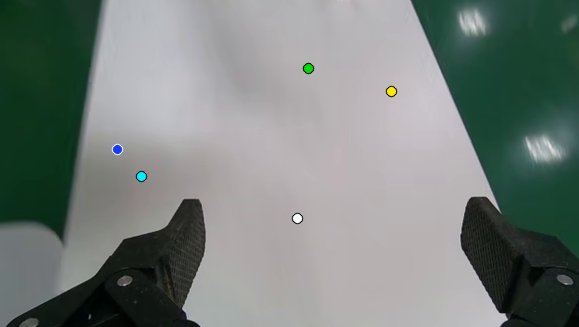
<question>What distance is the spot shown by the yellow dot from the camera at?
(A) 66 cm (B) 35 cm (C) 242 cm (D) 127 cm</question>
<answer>A</answer>
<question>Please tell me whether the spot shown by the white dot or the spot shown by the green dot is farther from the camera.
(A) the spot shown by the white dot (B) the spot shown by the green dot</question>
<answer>B</answer>
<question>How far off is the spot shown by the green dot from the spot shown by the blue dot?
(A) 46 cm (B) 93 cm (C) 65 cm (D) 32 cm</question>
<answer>D</answer>
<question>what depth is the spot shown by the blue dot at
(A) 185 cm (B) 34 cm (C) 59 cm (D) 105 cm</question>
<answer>C</answer>
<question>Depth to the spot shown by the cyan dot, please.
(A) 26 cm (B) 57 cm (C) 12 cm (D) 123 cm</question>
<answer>B</answer>
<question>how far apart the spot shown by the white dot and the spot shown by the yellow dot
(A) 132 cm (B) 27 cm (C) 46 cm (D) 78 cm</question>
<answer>B</answer>
